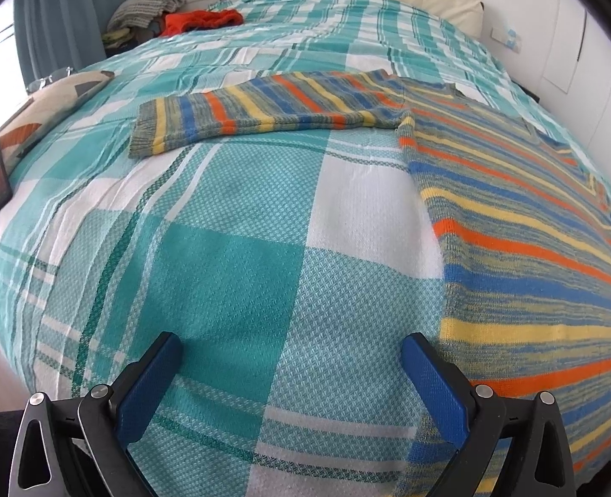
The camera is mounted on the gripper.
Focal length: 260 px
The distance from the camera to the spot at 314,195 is 5.3in.
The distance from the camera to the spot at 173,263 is 4.2in.
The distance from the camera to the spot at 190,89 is 9.1in.
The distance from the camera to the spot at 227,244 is 4.5in.
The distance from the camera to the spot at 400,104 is 8.6in.
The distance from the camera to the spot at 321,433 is 3.1in.
